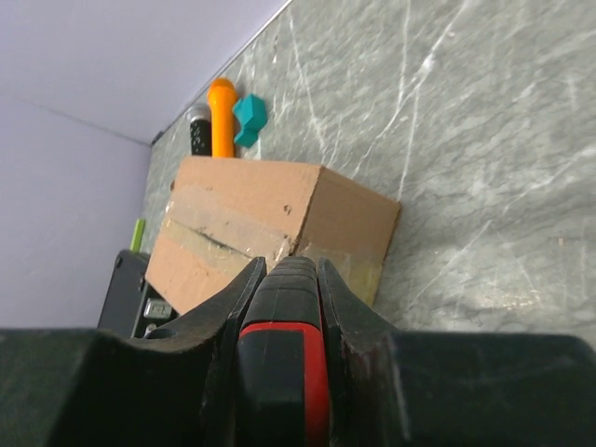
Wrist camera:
- estimated 3D distance, point (x=483, y=174) to point (x=302, y=282): 22 centimetres
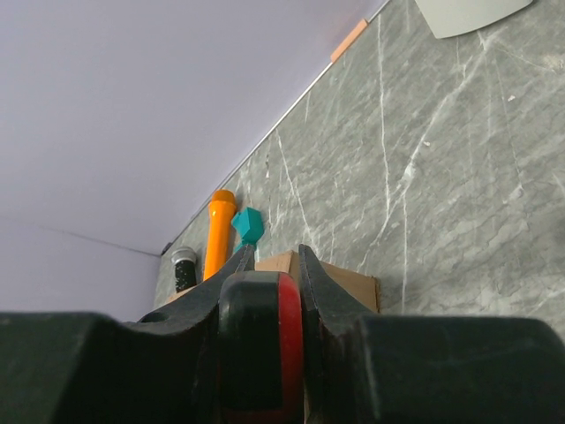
- estimated 3D distance, point (x=311, y=39) to point (x=400, y=177): 32 centimetres
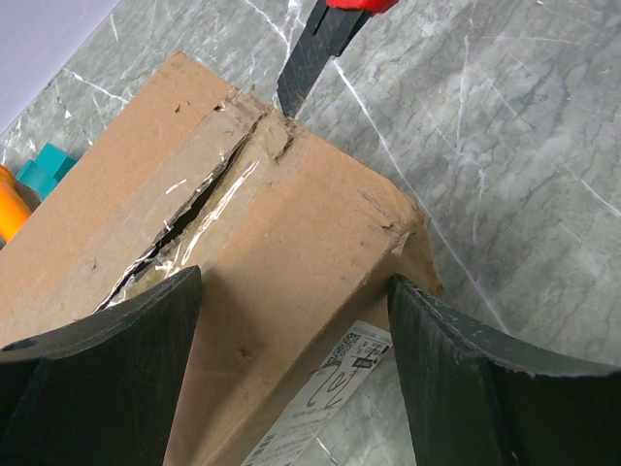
- estimated 3D distance, point (x=377, y=183) to point (x=451, y=389): 7 centimetres
